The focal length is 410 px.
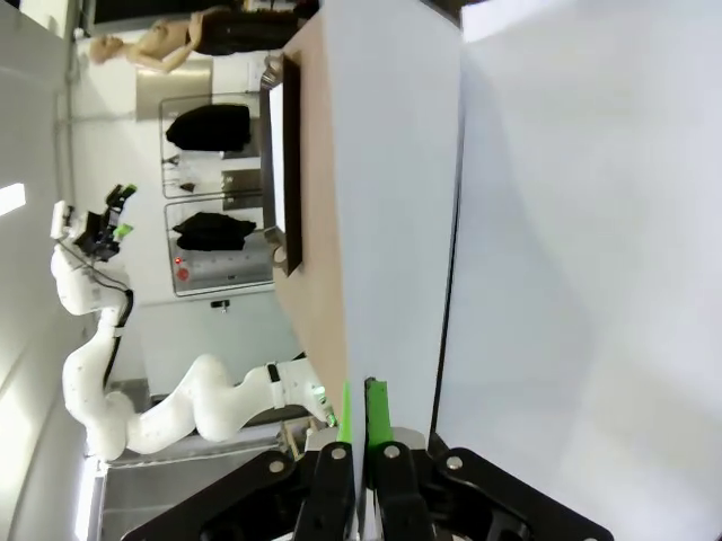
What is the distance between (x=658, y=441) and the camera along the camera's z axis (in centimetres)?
12.2

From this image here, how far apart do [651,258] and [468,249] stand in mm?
123

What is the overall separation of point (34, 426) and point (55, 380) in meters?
0.647

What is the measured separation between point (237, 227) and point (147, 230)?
1003mm

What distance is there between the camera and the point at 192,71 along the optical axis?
11.910 ft

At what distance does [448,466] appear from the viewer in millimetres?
93

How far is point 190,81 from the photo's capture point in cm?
365.2

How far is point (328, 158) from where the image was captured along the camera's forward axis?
0.502m

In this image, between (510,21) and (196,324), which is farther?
(196,324)

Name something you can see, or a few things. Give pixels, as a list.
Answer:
- held sheet [395,225]

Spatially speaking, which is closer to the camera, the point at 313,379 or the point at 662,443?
the point at 662,443

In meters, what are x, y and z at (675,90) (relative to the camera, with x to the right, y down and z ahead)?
(0.107, -0.065, 0.099)

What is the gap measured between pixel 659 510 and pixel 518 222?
0.153 metres

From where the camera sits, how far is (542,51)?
0.154 meters

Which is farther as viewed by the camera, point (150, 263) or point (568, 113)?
point (150, 263)

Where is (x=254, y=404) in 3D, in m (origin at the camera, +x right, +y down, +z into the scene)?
(-0.267, 0.302, 0.947)

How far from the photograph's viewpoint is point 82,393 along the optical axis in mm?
817

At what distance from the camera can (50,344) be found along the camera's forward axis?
2.841 m
